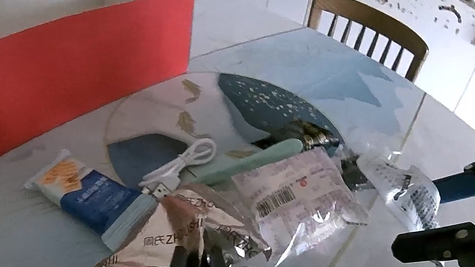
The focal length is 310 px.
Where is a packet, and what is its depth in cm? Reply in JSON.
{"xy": [301, 201], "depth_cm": 19.8}
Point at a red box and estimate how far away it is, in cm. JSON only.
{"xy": [64, 63], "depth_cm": 24.6}
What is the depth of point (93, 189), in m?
0.218
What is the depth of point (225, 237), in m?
0.133
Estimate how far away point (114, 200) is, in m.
0.213
